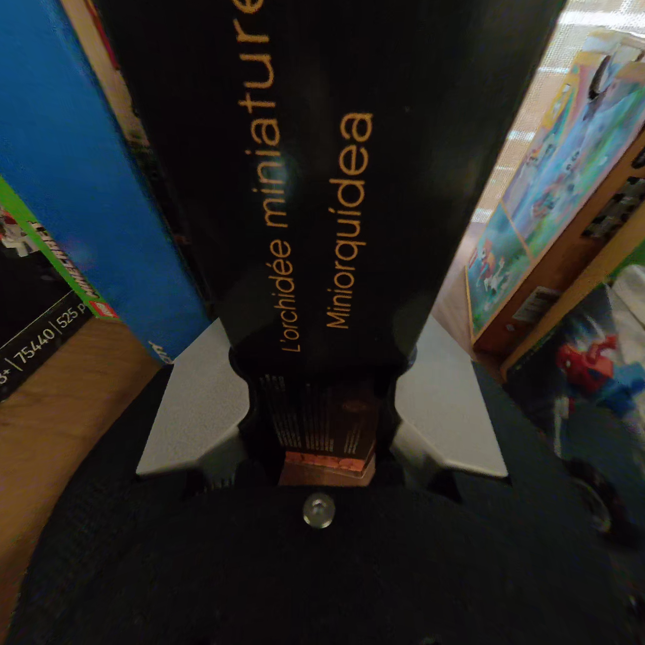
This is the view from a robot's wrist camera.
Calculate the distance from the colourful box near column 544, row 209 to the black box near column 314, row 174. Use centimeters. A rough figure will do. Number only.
22
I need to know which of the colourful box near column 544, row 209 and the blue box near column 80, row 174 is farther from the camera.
colourful box
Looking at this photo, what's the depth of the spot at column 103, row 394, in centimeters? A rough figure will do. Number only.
21
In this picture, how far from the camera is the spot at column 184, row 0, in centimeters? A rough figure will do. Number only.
4
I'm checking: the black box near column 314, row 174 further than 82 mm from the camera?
No.
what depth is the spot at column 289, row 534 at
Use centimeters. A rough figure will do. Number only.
5
